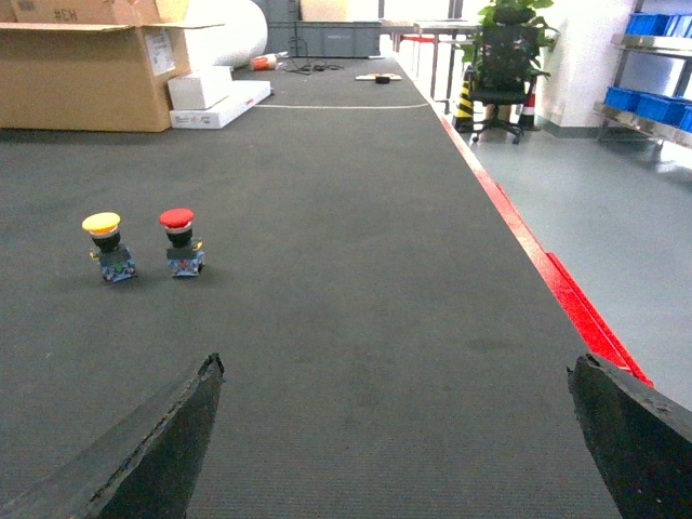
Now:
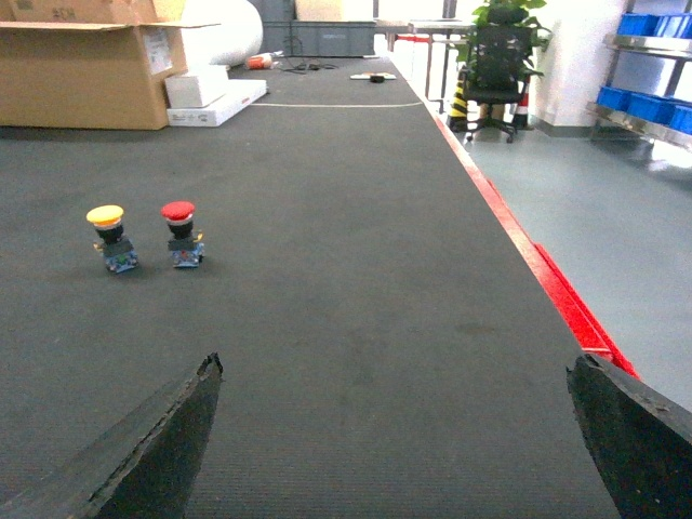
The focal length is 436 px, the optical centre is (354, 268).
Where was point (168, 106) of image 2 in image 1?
[170, 108]
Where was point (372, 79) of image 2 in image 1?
[377, 80]
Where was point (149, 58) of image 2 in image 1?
[152, 60]
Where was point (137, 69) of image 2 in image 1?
[139, 71]
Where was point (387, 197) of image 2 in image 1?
[393, 202]
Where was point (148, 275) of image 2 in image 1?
[146, 284]
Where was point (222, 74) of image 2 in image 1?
[225, 75]
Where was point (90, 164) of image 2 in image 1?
[90, 168]
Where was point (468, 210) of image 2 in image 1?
[477, 216]
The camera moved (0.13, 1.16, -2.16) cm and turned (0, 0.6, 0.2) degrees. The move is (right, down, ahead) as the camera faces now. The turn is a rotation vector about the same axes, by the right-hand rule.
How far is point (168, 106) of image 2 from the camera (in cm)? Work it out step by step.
In image 1: (170, 108)
Lens distortion: small
Without the rotation = (170, 108) rotated by (0, -0.6, -0.2) degrees = (164, 108)
Parallax in x = 164 - 168 = -4 px, too small to triangulate
Depth by eye ≈ 118.3 cm
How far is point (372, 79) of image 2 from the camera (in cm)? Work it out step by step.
In image 1: (377, 80)
Lens distortion: small
Without the rotation = (377, 80) rotated by (0, -0.6, -0.2) degrees = (372, 80)
Parallax in y = 80 - 79 = 1 px, too small to triangulate
Depth by eye ≈ 191.8 cm
